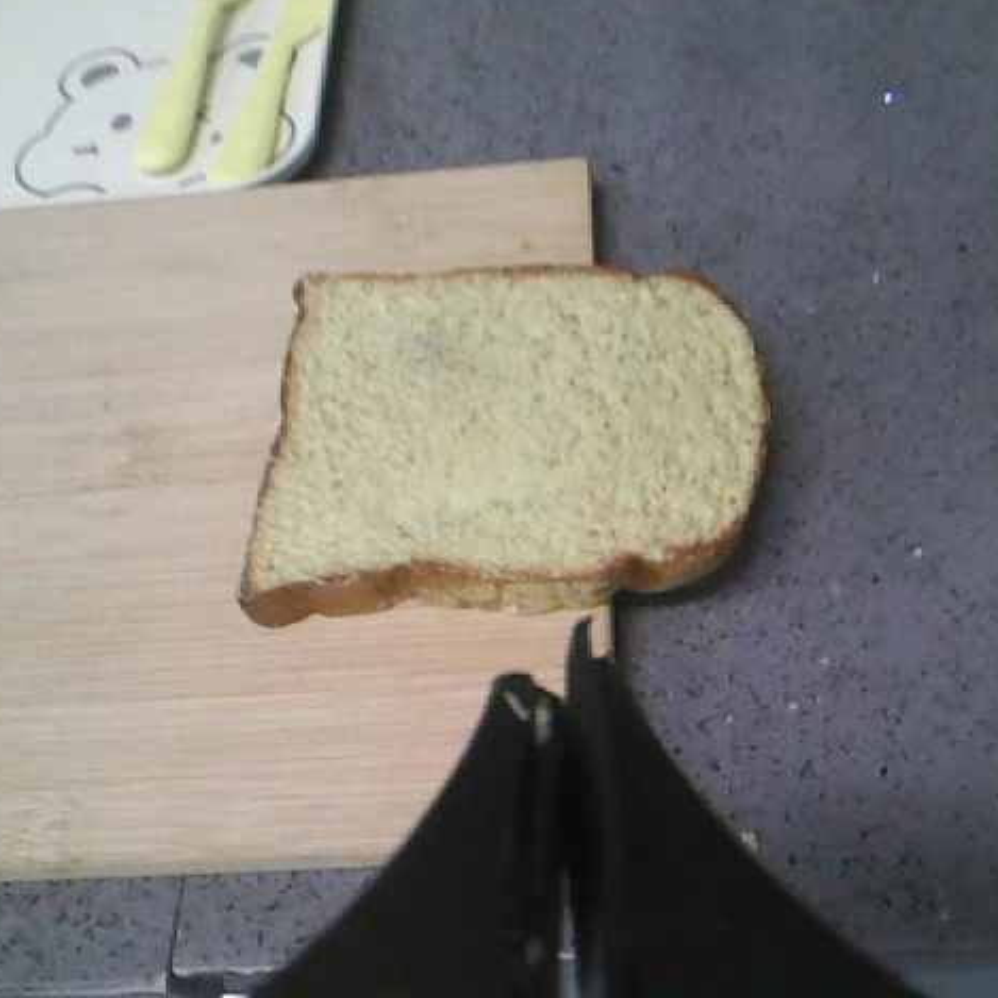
(1) Moving sideways, through which edge could the cutting board seen at [81, 711] leave the frame only after the longer trip: left or right?
Solution: Right.
(2) If each half of the frame held a separate inventory, which half's inventory, right or left, would be missing the cutting board seen at [81, 711]?
Solution: Right.
